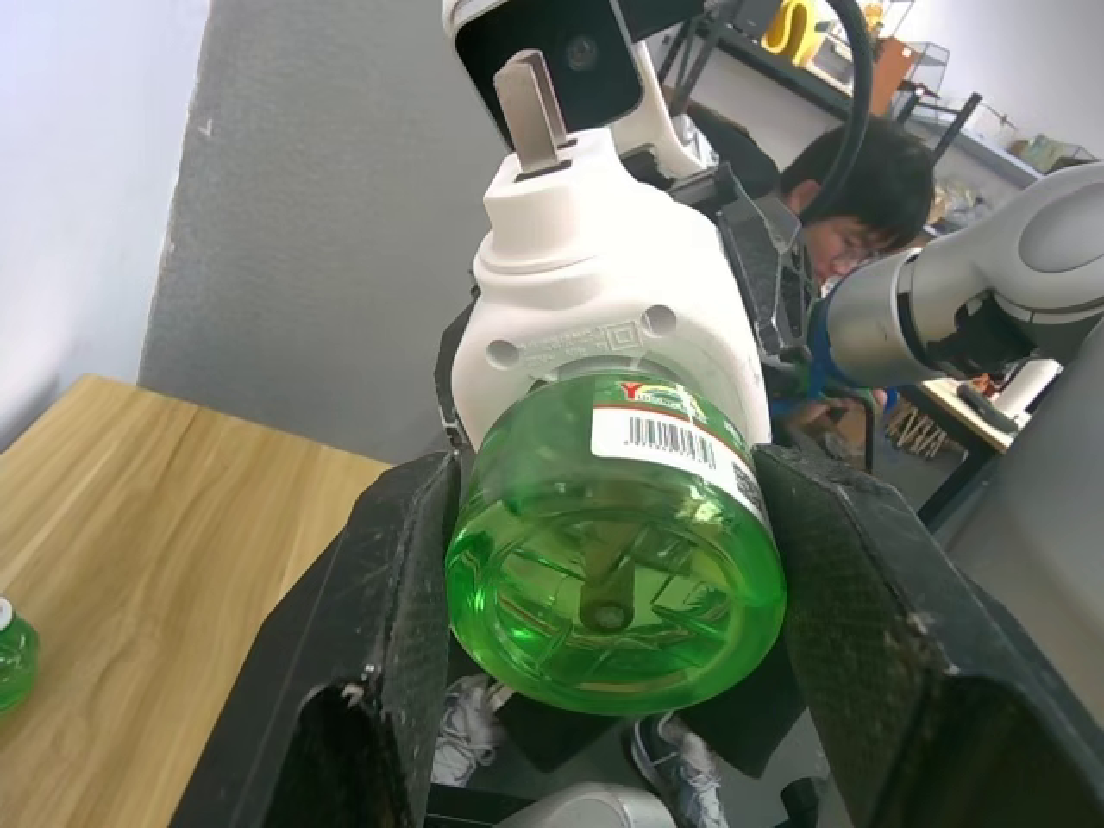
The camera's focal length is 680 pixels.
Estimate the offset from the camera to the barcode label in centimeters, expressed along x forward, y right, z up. 8.7, 0.9, -0.2
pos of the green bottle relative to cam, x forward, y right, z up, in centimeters 8.7, 0.8, -2.0
